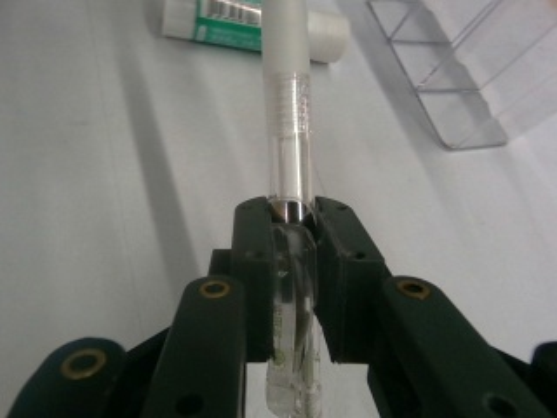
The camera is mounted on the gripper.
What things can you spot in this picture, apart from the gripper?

A pen, a green and white tube, and a clear plastic container.

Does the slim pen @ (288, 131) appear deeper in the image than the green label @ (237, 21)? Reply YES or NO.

NO

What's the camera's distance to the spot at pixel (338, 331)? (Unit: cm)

7.3 centimetres

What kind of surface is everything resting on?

It looks like a plain, smooth white surface.

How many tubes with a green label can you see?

There is one tube with a green label.

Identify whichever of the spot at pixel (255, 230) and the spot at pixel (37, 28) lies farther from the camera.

the spot at pixel (37, 28)

